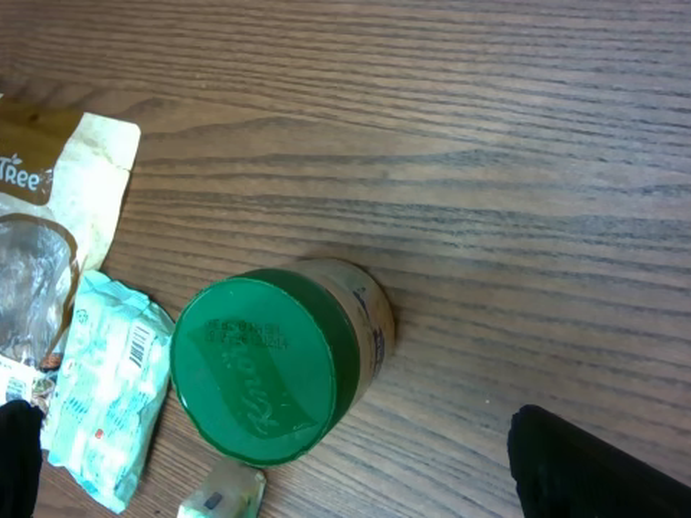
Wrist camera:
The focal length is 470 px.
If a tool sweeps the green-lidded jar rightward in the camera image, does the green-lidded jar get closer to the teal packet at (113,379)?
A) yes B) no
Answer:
B
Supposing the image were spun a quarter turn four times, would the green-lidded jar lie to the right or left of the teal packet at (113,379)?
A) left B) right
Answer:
B
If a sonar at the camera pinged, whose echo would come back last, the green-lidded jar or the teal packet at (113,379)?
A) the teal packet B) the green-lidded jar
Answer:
A
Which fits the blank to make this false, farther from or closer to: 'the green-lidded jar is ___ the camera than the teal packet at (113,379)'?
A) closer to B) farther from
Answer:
B
